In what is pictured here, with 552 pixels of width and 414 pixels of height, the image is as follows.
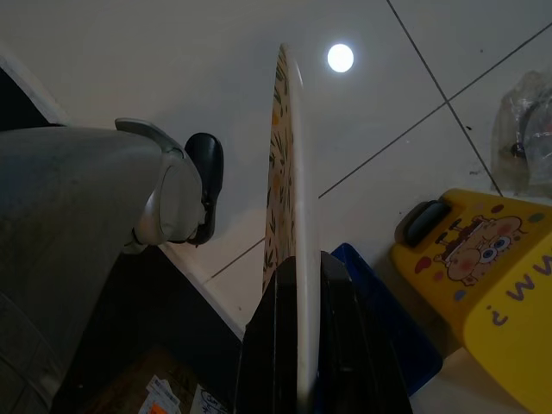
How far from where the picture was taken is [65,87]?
1.917 feet

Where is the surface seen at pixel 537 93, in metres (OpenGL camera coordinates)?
(0.444, 0.181, -0.590)

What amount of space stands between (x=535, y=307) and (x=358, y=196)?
32.8 cm

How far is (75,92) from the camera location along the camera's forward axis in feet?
1.926

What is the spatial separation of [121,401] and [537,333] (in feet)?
1.867

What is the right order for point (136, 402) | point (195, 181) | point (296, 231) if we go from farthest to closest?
1. point (136, 402)
2. point (195, 181)
3. point (296, 231)

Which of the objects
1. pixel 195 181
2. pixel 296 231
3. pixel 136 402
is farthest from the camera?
pixel 136 402

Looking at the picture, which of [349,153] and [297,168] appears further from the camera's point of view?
[349,153]

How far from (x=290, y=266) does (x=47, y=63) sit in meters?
0.669

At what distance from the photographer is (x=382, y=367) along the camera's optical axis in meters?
0.066

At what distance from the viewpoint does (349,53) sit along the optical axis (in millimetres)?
604

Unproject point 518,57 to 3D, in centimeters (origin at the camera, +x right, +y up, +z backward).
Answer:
(44.5, 26.2, -63.8)

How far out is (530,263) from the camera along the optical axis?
385 millimetres

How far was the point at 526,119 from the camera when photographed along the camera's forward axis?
590mm

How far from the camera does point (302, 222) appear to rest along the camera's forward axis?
0.270 feet

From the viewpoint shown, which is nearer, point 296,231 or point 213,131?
point 296,231

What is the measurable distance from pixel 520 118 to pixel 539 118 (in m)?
0.028

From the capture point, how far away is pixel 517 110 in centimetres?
60.0

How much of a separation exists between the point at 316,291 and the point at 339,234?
612 mm

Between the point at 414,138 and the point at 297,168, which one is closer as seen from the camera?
the point at 297,168

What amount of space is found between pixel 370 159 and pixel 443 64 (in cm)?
21.6

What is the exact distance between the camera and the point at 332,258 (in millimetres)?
92

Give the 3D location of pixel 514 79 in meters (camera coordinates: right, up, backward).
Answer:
(0.441, 0.223, -0.642)
